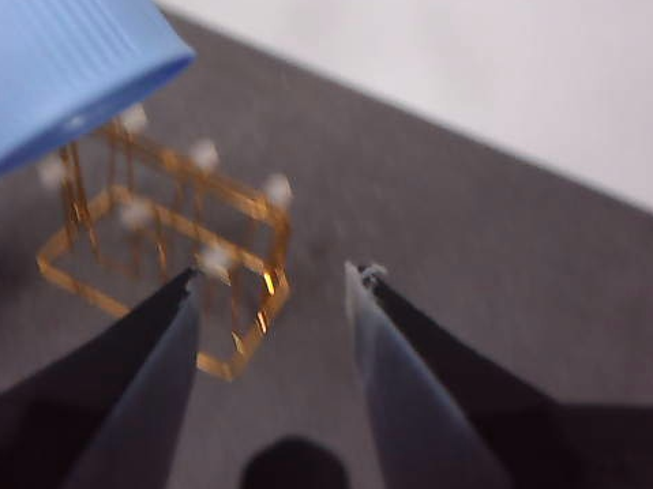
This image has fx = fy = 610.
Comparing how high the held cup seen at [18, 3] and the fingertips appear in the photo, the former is higher.
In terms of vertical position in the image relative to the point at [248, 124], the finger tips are further down.
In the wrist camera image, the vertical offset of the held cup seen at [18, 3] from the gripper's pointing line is 2 inches up.
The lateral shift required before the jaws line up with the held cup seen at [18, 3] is 4 inches left.
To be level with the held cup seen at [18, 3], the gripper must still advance 4 inches.
